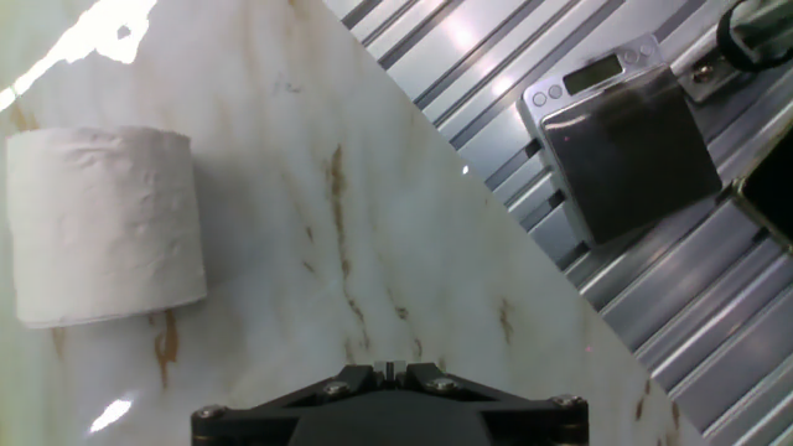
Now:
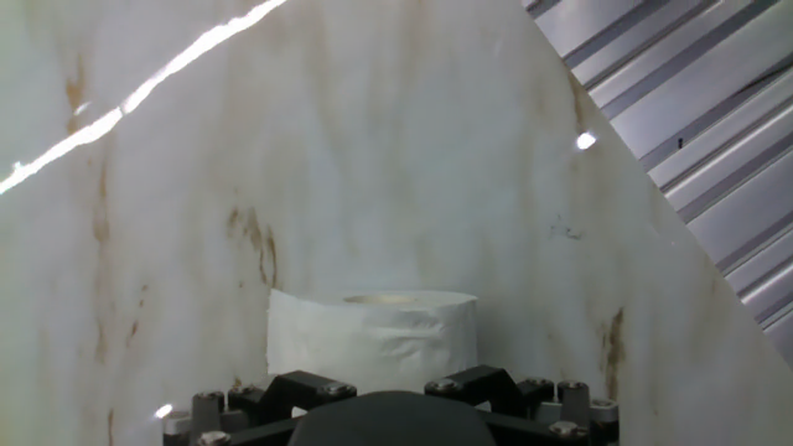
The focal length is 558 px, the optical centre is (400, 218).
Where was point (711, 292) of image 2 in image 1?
[411, 124]
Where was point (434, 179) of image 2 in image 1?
[170, 53]
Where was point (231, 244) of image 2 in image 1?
[0, 130]
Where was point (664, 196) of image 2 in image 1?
[366, 49]
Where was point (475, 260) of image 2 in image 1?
[213, 120]
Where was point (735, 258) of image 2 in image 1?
[428, 94]
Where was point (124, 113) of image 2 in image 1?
out of view
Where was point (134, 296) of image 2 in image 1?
out of view
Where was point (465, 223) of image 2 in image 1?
[201, 89]
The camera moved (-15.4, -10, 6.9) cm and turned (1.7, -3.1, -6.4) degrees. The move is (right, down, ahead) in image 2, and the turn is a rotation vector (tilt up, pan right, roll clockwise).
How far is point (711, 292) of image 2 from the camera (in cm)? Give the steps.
In image 1: (411, 124)
Lens distortion: small
Without the rotation = (411, 124) rotated by (-1.7, 3.1, 6.4) degrees = (451, 144)
Shift in x = 451 - 711 = -260 px
Pixels from centre = 451 - 400 = 51 px
Depth = (focal length * move right - pixels from centre * move ahead) / shift = (558 * (-15.4) - 51 * 6.9) / (-260) = (-8593.2 - 351.9) / (-260) = -8945.1 / (-260) = 34.4 cm
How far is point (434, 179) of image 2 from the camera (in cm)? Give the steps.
In image 1: (170, 53)
Lens distortion: small
Without the rotation = (170, 53) rotated by (-1.7, 3.1, 6.4) degrees = (225, 52)
Shift in x = 225 - 434 = -209 px
Pixels from centre = 225 - 400 = -175 px
Depth = (focal length * move right - pixels from centre * move ahead) / shift = (558 * (-15.4) - (-175) * 6.9) / (-209) = (-8593.2 - (-1207.5)) / (-209) = -7385.7 / (-209) = 35.3 cm
